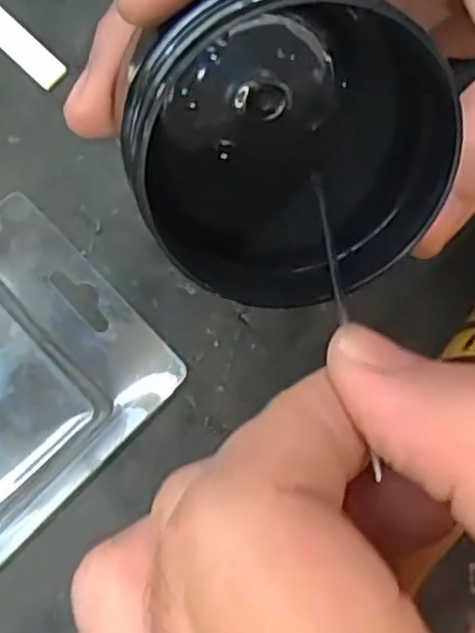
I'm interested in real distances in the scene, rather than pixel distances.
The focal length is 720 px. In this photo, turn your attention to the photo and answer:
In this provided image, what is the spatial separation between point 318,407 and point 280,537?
0.095ft

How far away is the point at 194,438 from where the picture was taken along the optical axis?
0.238 m

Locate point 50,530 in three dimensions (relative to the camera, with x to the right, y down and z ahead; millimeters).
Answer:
(-58, 65, 232)

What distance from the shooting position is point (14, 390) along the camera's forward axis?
0.721ft

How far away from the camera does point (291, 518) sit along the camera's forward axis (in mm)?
108

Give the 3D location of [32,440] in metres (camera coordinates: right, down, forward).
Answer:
(-0.062, 0.036, 0.221)

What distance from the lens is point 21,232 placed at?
0.235m

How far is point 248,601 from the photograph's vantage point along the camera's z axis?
0.337ft

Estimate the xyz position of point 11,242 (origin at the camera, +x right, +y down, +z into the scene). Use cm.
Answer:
(-7.5, -2.5, 23.4)

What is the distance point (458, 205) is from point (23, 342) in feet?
0.430

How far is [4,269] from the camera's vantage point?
0.767ft

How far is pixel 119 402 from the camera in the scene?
0.234 metres

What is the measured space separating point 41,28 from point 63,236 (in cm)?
7.5

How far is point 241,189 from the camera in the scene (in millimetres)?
181

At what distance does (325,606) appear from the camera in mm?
102
